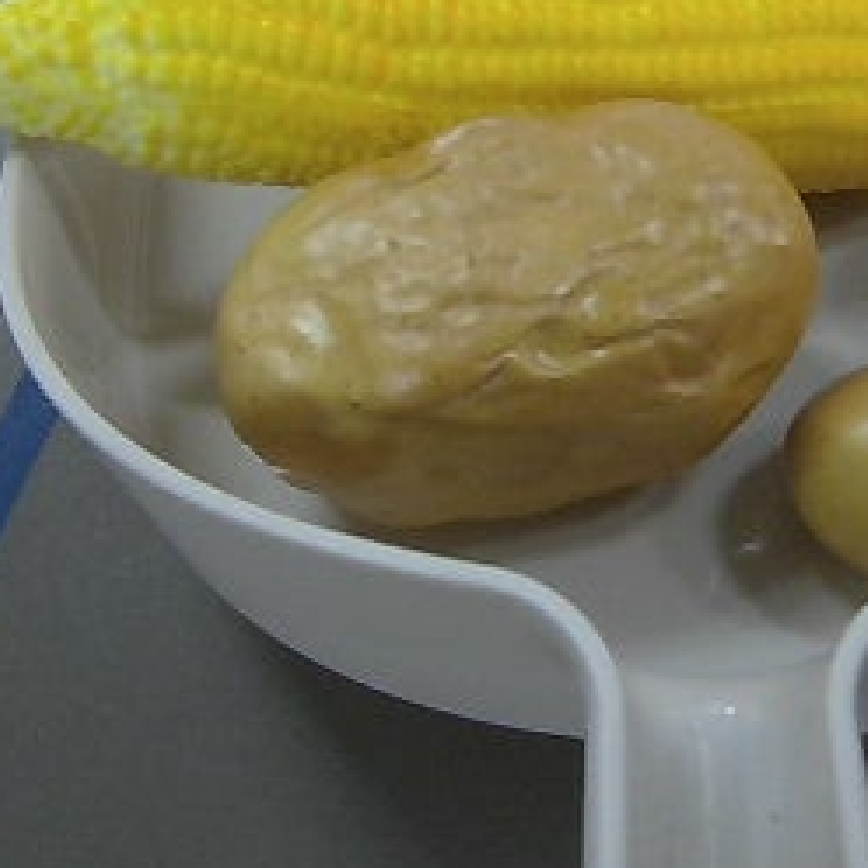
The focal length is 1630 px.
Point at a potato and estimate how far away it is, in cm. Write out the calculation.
Position in the image: (523, 313)
Edge pixels: (217, 364), (818, 264)
Size in the image = sqrt((818 - 217)**2 + (364 - 264)**2) = 609 px
Physical size ~ 8.4 cm
Depth = focal length * physical size / size in the image = 1630 * 8.4 / 609 = 22.5 cm
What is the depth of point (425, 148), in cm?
23.5
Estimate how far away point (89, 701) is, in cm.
27.2
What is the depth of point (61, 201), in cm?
25.1
